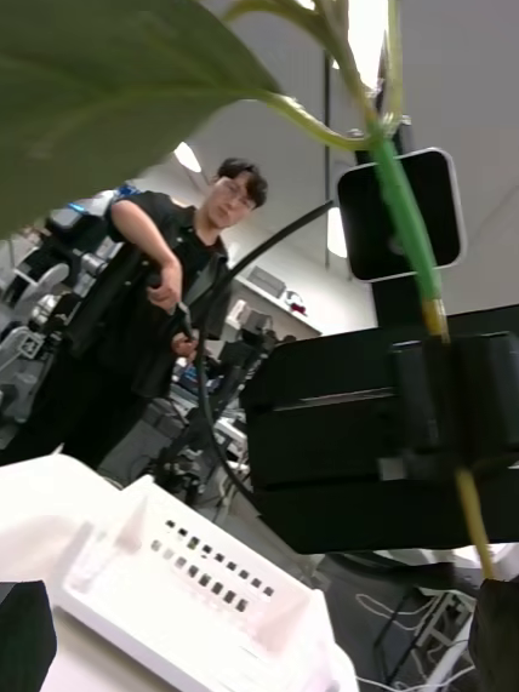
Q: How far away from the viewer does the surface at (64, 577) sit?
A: Approximately 54.7 cm.
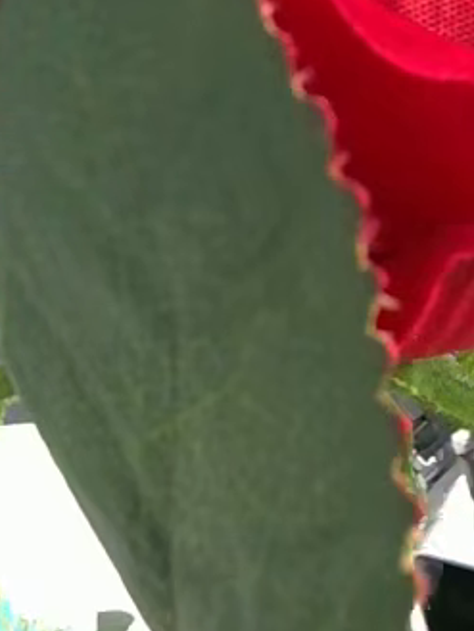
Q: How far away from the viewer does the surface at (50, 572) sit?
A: Approximately 62.4 cm.
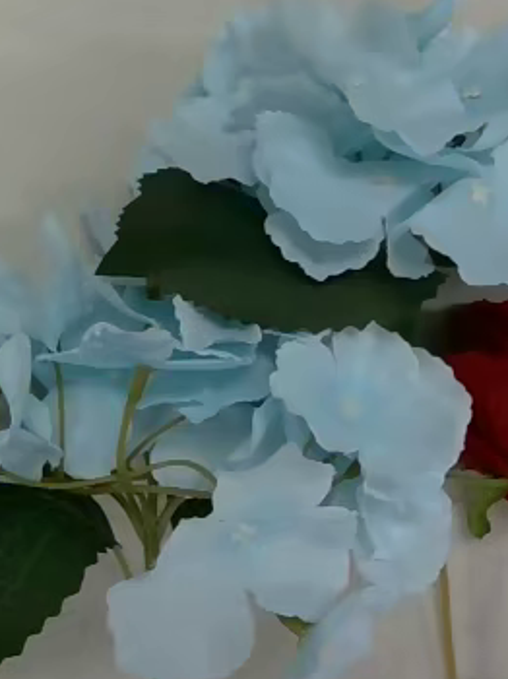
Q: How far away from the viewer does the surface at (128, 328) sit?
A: Approximately 19.1 cm.
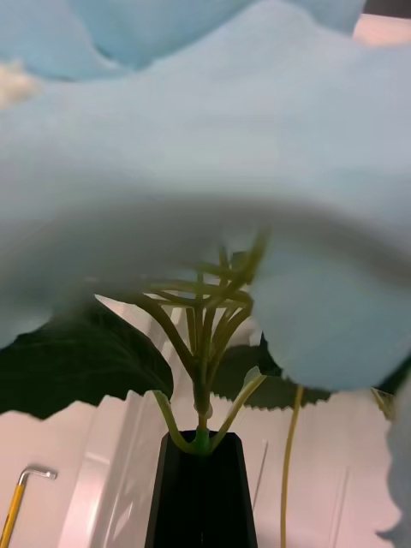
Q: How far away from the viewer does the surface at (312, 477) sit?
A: Approximately 24.9 cm.
